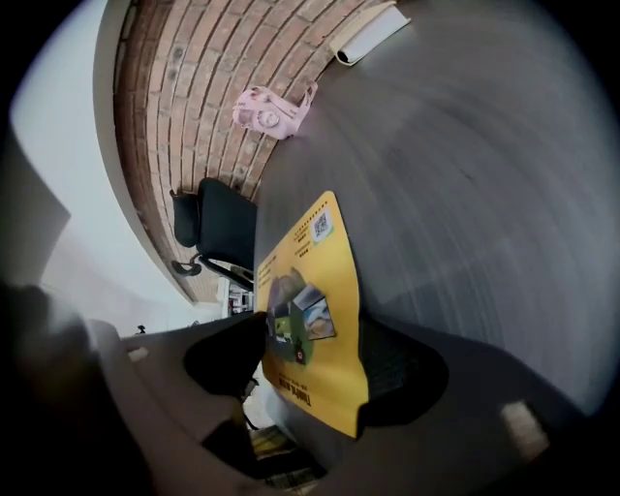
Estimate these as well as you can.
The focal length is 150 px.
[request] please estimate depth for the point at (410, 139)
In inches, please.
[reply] 3.4 in
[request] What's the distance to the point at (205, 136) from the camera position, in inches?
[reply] 15.3 in
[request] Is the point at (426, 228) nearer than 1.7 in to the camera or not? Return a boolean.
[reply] False
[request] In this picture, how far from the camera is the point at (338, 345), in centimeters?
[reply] 11.0 cm
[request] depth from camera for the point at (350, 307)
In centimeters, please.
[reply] 10.9 cm
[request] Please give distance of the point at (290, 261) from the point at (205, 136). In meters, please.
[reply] 0.583 m
